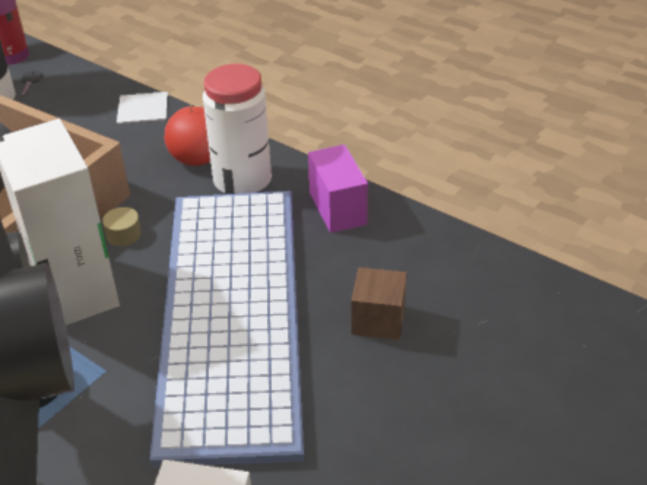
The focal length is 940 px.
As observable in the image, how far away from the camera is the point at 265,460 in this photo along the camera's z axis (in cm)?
79.2

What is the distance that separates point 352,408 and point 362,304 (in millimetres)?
98

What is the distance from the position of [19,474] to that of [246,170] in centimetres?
68.3

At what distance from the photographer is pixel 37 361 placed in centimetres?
36.7

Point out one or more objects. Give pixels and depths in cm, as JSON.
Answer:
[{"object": "jar", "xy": [237, 129], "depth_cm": 100.6}]

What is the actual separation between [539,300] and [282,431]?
29.9 centimetres

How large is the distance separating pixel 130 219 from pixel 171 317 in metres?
0.153

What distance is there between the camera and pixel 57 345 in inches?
14.45

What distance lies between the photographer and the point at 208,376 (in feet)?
2.794

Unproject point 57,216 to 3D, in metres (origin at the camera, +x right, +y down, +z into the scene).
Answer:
(-0.242, -0.023, 0.842)

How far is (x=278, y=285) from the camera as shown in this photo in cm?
93.6

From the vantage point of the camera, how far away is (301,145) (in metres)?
2.226

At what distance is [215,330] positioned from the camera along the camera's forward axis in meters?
0.890

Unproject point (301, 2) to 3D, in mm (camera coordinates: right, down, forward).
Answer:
(-65, -707, 2774)

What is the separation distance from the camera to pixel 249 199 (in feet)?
3.431
